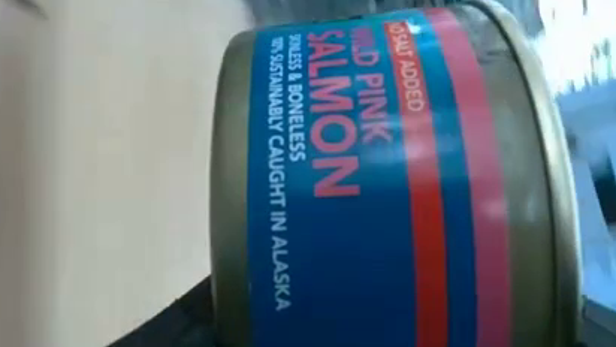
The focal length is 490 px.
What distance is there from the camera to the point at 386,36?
0.079m

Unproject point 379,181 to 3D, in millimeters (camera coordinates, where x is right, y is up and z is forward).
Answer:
(9, -1, 65)

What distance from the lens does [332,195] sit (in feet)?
0.212

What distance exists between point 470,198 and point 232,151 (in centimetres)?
3.3

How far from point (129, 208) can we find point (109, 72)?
13.4 cm

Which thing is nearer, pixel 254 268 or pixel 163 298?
pixel 254 268

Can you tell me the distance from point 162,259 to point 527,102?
45.1 cm

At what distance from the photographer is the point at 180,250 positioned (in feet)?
1.645

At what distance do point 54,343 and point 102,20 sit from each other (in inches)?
11.99

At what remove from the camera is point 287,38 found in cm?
8.1

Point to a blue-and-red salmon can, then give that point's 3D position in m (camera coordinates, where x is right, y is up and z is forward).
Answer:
(387, 213), at (0.010, -0.005, 0.063)

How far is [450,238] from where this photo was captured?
6.3 centimetres

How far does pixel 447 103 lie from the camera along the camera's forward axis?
6.9 centimetres

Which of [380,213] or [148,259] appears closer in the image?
[380,213]

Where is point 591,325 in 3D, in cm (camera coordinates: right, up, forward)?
(3.8, -2.1, 6.5)

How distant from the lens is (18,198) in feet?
1.166

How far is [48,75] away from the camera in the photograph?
0.405m
